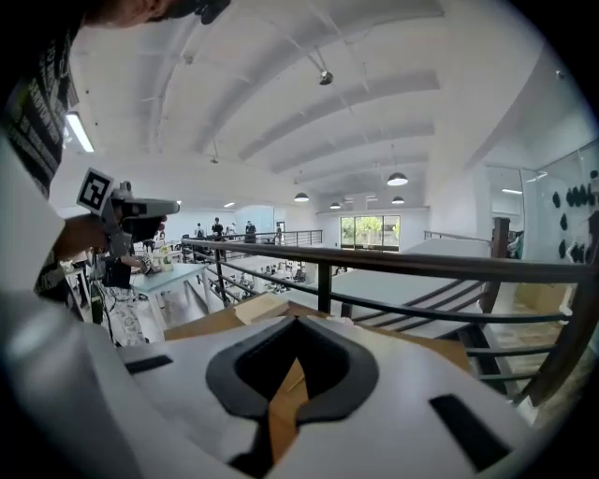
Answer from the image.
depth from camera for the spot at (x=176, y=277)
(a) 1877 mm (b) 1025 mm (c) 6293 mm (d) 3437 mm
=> b
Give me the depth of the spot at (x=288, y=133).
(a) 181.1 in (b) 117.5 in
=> b
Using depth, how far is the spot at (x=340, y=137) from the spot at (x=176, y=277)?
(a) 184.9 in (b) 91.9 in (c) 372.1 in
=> a
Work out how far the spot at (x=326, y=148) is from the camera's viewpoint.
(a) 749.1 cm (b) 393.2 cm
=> b
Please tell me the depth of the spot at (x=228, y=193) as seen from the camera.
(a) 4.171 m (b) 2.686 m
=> a
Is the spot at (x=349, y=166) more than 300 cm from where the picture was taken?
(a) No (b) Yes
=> b
